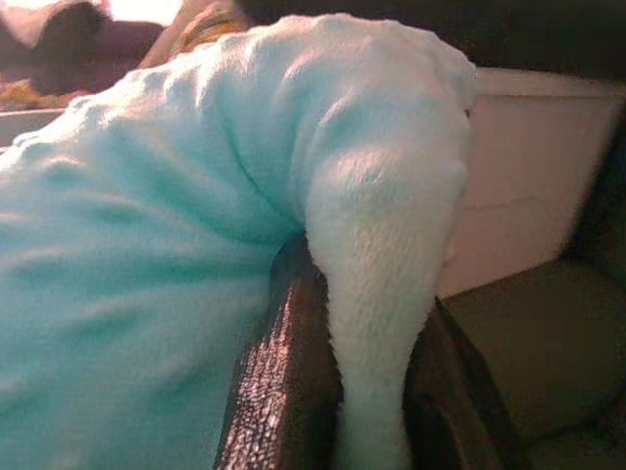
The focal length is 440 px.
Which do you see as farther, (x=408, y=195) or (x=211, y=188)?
(x=211, y=188)

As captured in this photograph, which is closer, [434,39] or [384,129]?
[384,129]

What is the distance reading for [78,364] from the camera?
0.259ft

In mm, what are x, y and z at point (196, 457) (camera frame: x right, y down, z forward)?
(-21, 40, 78)

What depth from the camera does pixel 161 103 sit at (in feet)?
0.377

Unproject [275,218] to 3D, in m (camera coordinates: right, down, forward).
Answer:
(-0.008, -0.004, 0.100)

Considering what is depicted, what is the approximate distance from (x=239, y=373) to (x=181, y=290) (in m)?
0.033

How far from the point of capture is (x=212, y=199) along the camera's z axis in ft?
0.331

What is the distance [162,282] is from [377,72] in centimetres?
6.2

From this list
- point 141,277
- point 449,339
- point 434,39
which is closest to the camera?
point 449,339

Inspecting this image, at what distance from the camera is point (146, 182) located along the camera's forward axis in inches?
4.06

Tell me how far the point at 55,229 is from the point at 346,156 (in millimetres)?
66

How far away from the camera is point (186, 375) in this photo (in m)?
0.082

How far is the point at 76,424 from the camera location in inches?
2.93

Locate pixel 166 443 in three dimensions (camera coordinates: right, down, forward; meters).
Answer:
(-0.026, 0.037, 0.077)

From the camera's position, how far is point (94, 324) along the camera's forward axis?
8.3 cm

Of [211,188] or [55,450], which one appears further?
[211,188]

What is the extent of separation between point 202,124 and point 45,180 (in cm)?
4.0

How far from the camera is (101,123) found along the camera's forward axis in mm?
113

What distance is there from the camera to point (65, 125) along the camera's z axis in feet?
0.402

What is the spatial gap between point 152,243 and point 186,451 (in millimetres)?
43

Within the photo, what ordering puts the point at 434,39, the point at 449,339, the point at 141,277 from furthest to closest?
the point at 434,39 > the point at 141,277 > the point at 449,339

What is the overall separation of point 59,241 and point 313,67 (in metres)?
0.065
